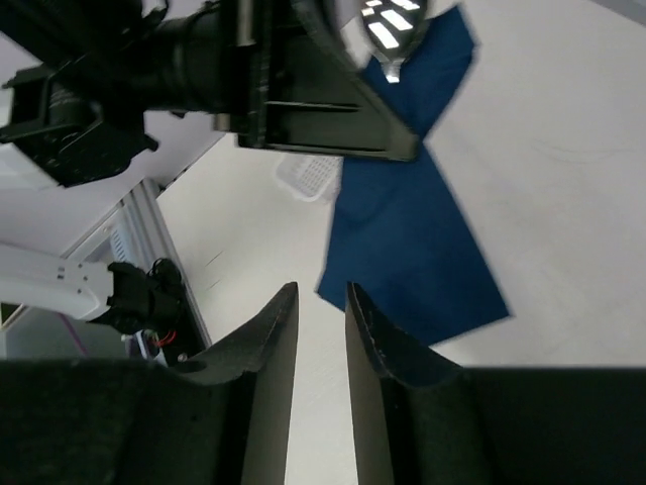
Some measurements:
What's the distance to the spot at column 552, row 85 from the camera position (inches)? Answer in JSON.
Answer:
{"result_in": 19.3}
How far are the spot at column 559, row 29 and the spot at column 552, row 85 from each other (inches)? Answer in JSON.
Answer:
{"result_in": 3.4}
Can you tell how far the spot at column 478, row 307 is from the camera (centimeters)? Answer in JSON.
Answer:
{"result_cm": 17.7}
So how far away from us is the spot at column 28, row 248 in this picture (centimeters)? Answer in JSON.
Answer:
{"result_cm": 77.4}
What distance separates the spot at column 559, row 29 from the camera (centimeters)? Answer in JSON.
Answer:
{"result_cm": 51.0}
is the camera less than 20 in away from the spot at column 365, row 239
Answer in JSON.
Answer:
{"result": true}
